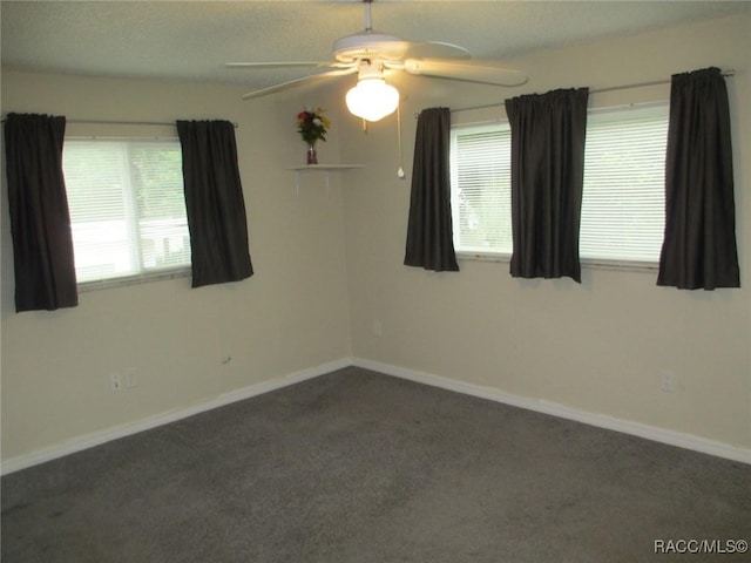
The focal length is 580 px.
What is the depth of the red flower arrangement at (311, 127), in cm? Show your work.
Edges: (312, 109), (312, 147)
True size ≈ 30.6 cm
Apparent size = 147 - 109 = 38 px
Depth = focal length · true size / apparent size = 580 · 30.6 / 38 = 467.1 cm
